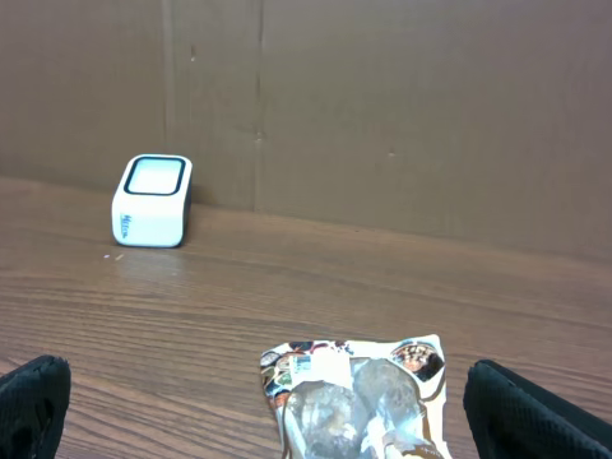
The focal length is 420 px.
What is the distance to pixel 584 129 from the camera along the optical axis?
1.743 ft

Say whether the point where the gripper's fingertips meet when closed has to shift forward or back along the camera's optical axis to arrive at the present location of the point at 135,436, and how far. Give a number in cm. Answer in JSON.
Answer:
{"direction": "forward", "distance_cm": 18.0}

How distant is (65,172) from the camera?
2.257 feet

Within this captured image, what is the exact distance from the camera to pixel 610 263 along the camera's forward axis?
0.59 m

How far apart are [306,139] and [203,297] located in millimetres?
281

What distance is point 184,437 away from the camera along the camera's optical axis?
0.28 m

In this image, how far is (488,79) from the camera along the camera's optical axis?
527mm

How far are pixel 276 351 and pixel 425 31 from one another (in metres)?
0.42

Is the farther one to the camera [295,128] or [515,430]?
[295,128]

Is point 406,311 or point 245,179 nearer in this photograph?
point 406,311

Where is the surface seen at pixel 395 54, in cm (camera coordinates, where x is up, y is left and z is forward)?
(22.2, -11.2, 53.2)

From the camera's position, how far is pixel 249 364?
1.144 feet

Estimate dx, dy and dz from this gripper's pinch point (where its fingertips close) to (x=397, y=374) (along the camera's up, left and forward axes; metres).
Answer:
(-0.074, -0.076, 0.221)

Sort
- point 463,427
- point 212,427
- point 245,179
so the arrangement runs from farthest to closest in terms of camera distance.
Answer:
point 245,179, point 463,427, point 212,427

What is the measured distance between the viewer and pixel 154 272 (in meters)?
0.46

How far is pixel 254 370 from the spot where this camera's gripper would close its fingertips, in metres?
0.27

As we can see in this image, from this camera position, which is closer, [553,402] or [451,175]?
[553,402]

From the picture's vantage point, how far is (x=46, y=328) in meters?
0.36

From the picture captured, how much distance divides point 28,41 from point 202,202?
1.215 feet

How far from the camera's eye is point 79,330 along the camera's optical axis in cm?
36.1

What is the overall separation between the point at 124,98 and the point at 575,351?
65.5 cm

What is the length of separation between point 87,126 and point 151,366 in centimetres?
48.1

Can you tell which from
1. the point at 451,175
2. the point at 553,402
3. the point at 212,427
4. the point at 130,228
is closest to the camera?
the point at 553,402

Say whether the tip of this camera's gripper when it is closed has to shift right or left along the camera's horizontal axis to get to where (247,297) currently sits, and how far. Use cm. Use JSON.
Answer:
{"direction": "left", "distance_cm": 5.3}

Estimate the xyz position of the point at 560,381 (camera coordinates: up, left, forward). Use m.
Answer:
(-0.130, -0.215, 0.370)

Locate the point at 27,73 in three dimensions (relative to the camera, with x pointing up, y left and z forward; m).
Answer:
(0.254, 0.453, 0.628)

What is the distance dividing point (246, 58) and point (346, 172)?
0.21 meters
